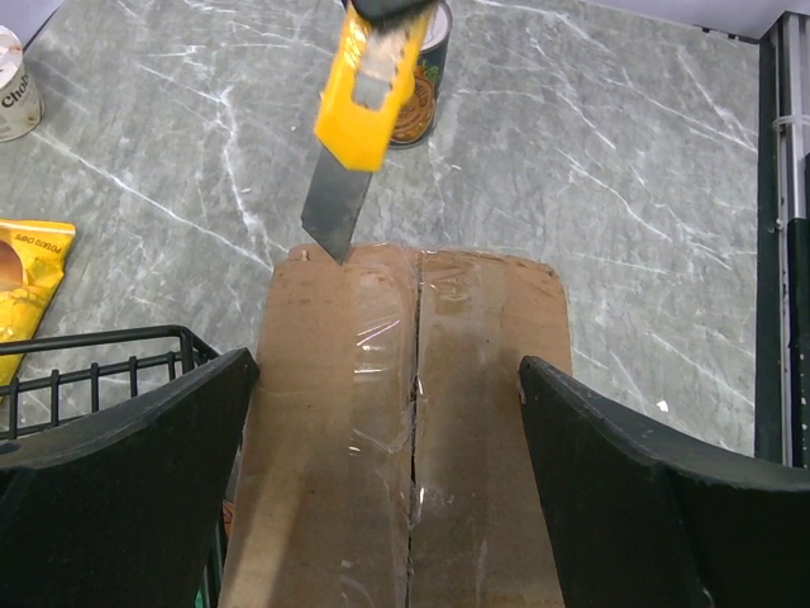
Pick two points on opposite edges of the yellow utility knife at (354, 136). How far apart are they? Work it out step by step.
True size ≈ 6.5 cm
Opposite edges: (322, 246), (386, 27)
Size in pixels = √((386 − 322)² + (246 − 27)²) = 228 px
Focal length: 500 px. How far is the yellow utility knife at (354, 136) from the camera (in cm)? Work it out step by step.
Distance = focal length × true size / size in pixels = 500 × 6.5 / 228 = 14.3 cm
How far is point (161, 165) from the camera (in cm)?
43.2
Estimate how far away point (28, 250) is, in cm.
36.8
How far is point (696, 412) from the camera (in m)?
0.380
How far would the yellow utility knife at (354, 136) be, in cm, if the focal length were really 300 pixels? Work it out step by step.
Distance = focal length × true size / size in pixels = 300 × 6.5 / 228 = 8.6 cm
